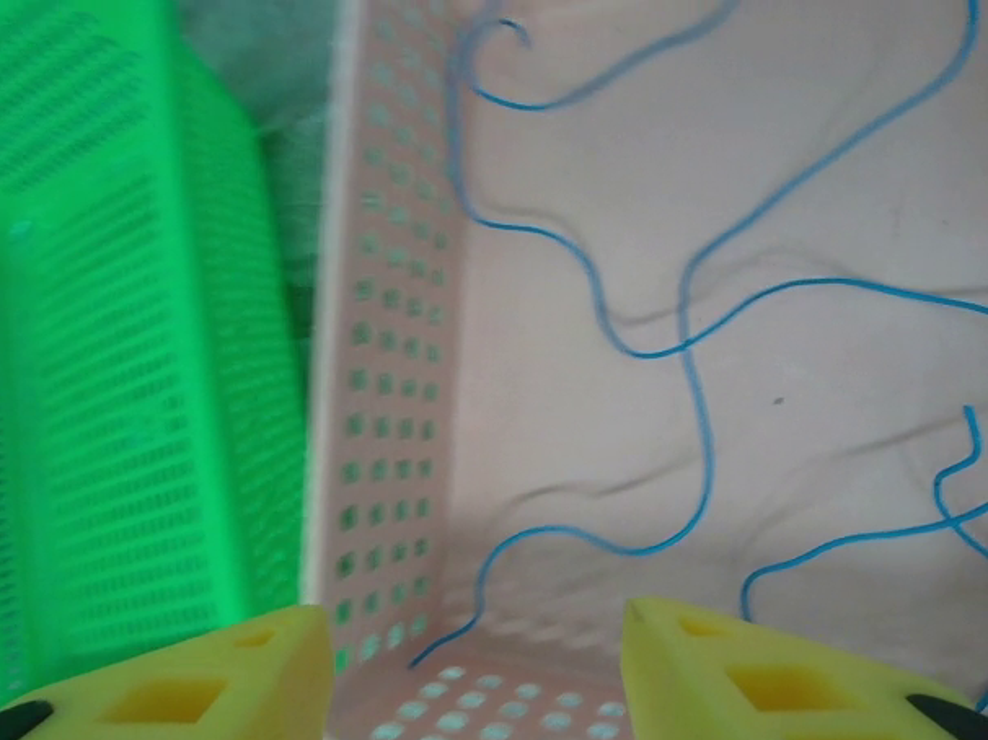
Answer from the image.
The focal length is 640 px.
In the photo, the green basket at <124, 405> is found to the left of the gripper.
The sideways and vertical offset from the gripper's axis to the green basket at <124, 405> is 7.3 in left and 3.2 in down.
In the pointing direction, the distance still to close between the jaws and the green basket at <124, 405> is 9.3 in.
